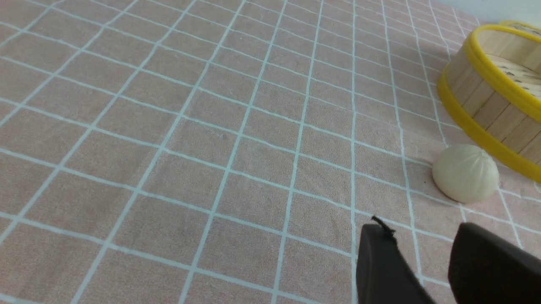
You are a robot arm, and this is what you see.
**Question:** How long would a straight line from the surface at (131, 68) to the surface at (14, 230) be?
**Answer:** around 0.16 meters

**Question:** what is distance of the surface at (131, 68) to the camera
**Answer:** around 0.31 meters

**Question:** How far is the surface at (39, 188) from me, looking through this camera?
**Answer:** around 0.21 meters

